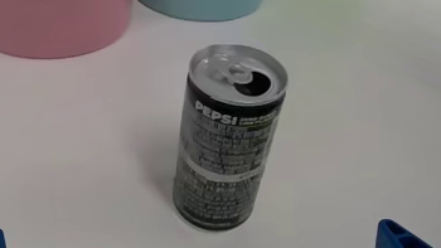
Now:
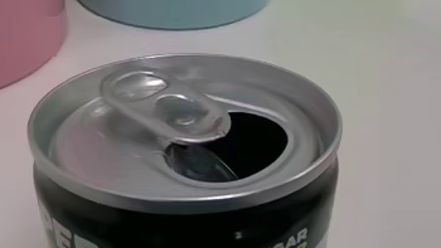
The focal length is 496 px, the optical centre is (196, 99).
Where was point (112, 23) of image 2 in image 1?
[160, 14]
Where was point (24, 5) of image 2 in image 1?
[117, 3]
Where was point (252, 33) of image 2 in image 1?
[250, 26]
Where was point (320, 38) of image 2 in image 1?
[293, 31]
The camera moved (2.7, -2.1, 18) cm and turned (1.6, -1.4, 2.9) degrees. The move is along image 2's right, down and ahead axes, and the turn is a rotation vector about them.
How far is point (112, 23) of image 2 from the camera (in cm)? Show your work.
Same point in image 1: (160, 14)
Lens distortion: small
Corrected for the turn = (160, 14) rotated by (-1.6, 1.4, -2.9) degrees = (168, 30)
Shift in x = 168 - 112 = 56 px
Pixels from centre = 168 - 196 = -28 px
Depth = (focal length * move right - pixels from centre * move ahead) / shift = (496 * 2.7 - (-28) * 18) / 56 = (1339.2 - (-504)) / 56 = 1843.2 / 56 = 32.9 cm
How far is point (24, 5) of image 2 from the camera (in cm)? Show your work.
Same point in image 1: (117, 3)
Lens distortion: small
Corrected for the turn = (117, 3) rotated by (-1.6, 1.4, -2.9) degrees = (125, 21)
Shift in x = 125 - 24 = 101 px
Pixels from centre = 125 - 196 = -71 px
Depth = (focal length * move right - pixels from centre * move ahead) / shift = (496 * 2.7 - (-71) * 18) / 101 = (1339.2 - (-1278)) / 101 = 2617.2 / 101 = 25.9 cm
